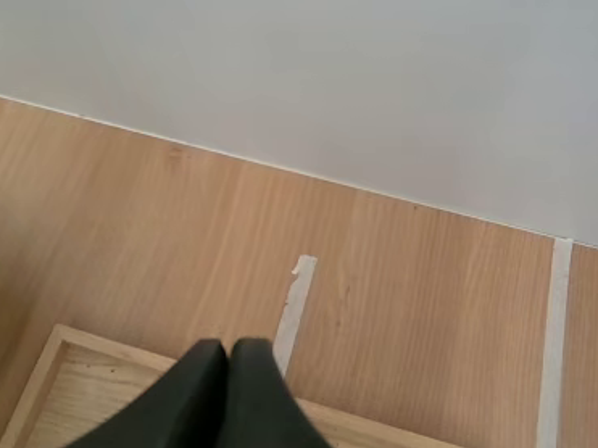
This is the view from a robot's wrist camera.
[request] Estimate depth: point x=71, y=376. Roughly is fine.
[reply] Close to 37 centimeters.
[request] Estimate depth: point x=489, y=258. Roughly is fine.
[reply] Close to 41 centimeters.
[request] Estimate depth: point x=316, y=250. Roughly is fine.
[reply] Close to 42 centimeters.
